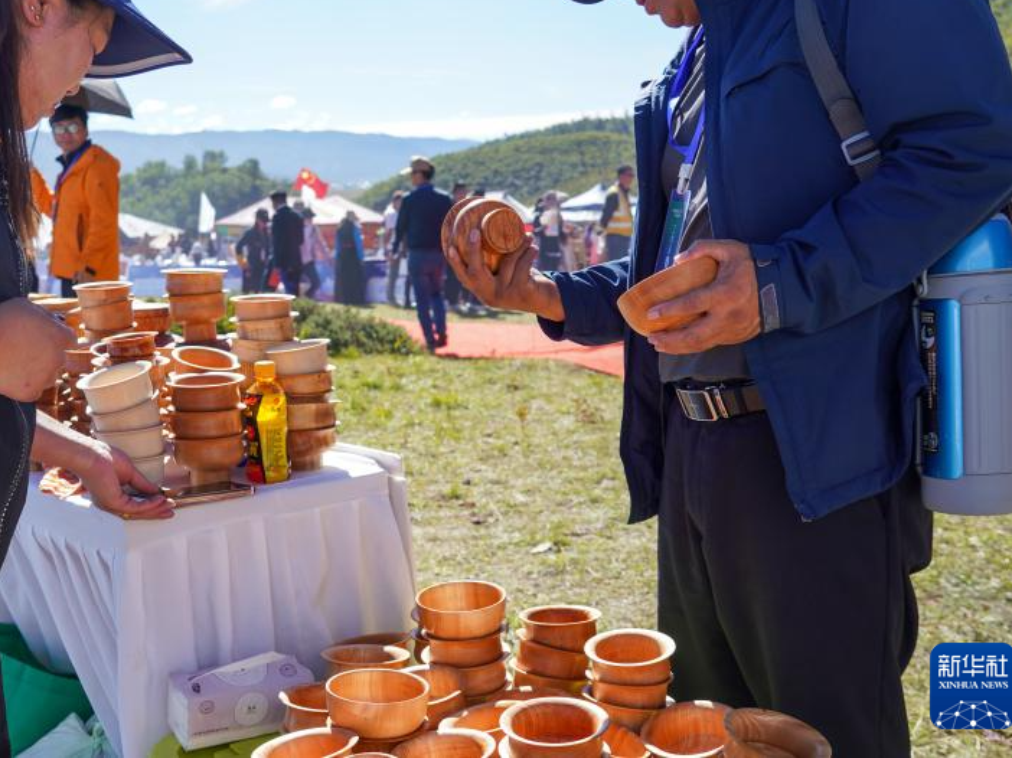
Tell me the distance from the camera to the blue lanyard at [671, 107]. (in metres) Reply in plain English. 1.90m from the camera.
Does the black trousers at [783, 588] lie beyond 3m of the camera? No.
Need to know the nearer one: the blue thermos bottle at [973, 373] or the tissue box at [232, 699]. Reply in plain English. That's the blue thermos bottle.
